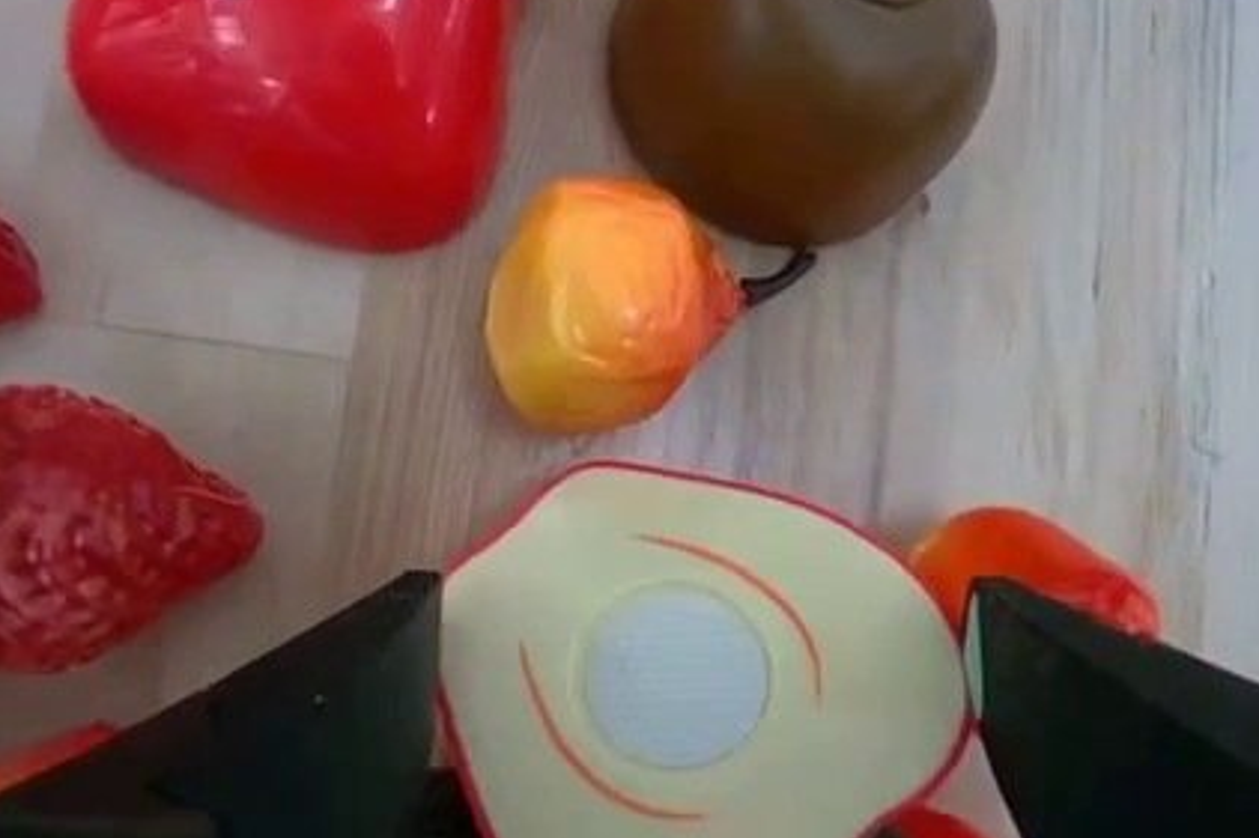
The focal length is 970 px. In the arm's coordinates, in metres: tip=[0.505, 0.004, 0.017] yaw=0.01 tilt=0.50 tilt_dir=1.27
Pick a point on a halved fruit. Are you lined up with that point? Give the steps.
Halved fruit: pixel (705, 681)
Going straight down, the gripper lands at: (709, 611)
Gap right in the image ≈ -0.002 m
Gap up in the image ≈ -0.007 m
Image right, in the arm's axes = (cos(yaw), sin(yaw)) = (cos(0.01), sin(0.01)) = (1.000, 0.010)
Image up, in the arm's axes = (-sin(yaw), cos(yaw)) = (-0.010, 1.000)
Move = gap right · image right + gap up · image up = -0.002 · (1.000, 0.010) + (-0.007) · (-0.010, 1.000) = (-0.002, -0.007) m
Goal = tip + move = (0.505, 0.004) + (-0.002, -0.007) = (0.503, -0.003) m
Distance to move = √((-0.002)² + (-0.007)²) = 0.007 m
Lined up (within 0.02 m)? 0.007 < 0.02, so yes
